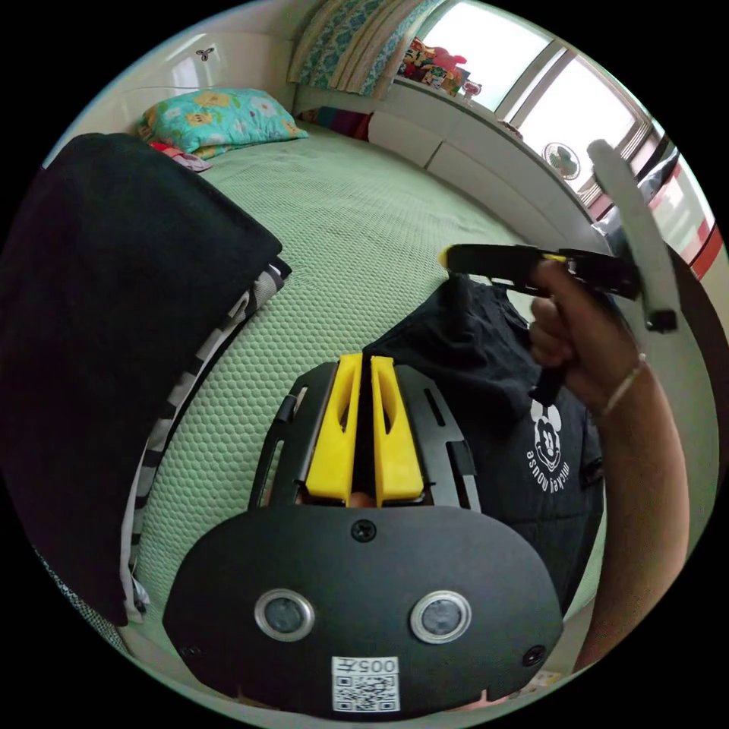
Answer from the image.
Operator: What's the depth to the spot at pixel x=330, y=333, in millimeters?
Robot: 202
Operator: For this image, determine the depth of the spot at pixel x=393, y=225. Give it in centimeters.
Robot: 33.8
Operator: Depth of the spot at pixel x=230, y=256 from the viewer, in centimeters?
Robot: 12.9
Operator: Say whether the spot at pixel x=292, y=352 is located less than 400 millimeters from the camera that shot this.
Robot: Yep
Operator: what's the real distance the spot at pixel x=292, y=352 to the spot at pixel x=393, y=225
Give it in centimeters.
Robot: 32.0
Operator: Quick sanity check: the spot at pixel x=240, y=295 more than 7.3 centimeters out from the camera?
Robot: Yep
